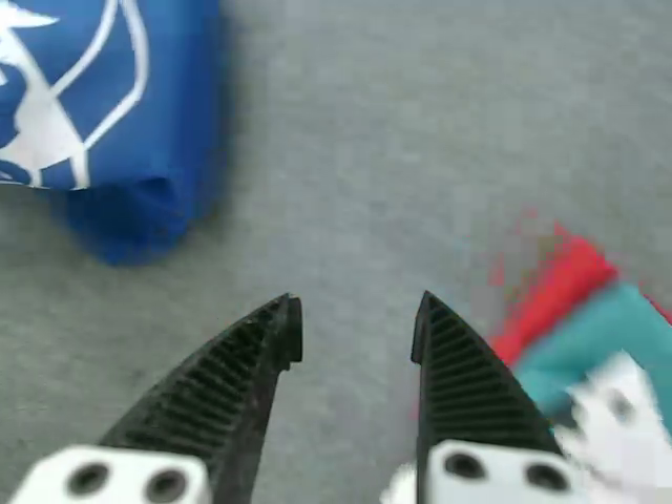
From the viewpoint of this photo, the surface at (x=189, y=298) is 25.5 cm away.
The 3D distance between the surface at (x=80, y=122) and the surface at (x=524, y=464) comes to 22.8 cm.
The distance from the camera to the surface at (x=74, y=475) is 7.3 cm.
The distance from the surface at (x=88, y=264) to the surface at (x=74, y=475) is 19.9 cm.
